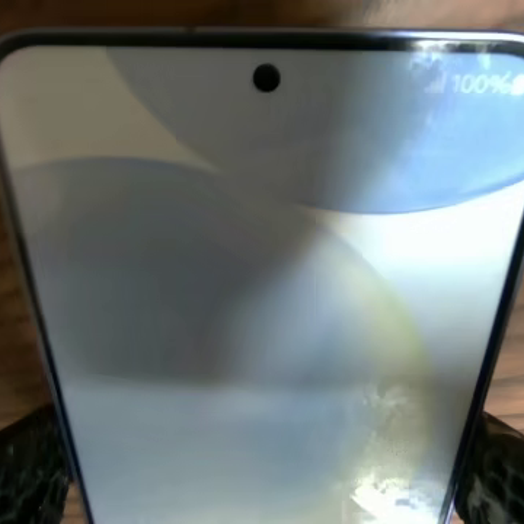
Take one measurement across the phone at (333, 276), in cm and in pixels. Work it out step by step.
True size: about 7.7 cm
Edge pixels: (25, 276), (518, 276)
Size in the image = 518 - 25 = 493 px
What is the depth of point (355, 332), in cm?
7.6
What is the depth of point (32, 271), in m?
0.073
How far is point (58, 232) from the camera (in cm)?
7.0
